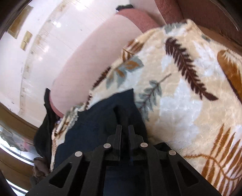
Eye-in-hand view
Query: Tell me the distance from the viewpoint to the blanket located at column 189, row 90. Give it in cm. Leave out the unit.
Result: 14.2
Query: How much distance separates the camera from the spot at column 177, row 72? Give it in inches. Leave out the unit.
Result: 6.8
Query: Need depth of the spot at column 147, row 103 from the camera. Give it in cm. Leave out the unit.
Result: 19.6
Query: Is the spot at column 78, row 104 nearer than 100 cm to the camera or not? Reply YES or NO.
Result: YES.
